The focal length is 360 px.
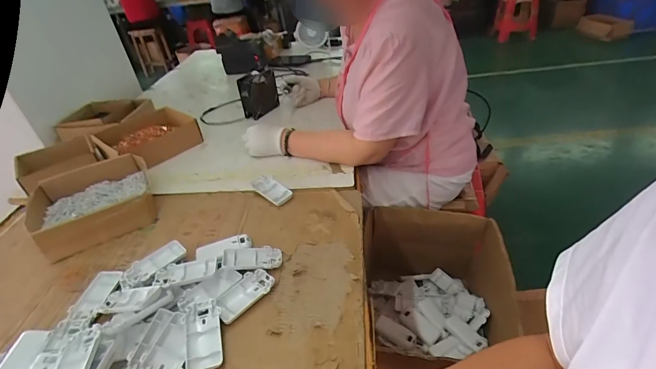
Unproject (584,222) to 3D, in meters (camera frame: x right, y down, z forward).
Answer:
(1.089, 0.162, 1.530)

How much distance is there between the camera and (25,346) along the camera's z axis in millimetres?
468

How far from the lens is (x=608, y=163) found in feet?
5.561

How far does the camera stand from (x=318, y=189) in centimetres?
73.5

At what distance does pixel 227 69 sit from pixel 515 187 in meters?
1.306

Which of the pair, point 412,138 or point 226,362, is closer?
point 226,362

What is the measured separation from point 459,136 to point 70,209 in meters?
0.842

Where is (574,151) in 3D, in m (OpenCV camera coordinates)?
(1.174, -0.155, 1.711)

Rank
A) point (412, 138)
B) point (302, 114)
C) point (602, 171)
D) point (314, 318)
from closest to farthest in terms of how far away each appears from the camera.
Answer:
point (314, 318)
point (412, 138)
point (302, 114)
point (602, 171)

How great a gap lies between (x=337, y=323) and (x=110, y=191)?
1.907ft

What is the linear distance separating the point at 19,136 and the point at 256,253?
77.9cm

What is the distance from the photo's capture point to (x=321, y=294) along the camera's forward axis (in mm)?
541

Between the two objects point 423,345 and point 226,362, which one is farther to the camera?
point 423,345

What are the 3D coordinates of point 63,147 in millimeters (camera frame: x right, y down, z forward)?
(-610, -85, 829)

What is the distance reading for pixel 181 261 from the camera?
0.597 m

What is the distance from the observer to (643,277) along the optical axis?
24.7 cm

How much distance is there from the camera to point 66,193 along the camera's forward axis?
0.752 meters

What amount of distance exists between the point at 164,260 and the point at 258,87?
1.868 feet

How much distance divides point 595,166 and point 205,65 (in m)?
1.791

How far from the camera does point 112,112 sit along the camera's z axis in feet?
3.487

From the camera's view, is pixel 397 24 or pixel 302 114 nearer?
pixel 397 24

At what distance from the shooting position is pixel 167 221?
2.275 feet

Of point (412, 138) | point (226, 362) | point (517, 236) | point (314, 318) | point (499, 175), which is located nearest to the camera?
point (226, 362)
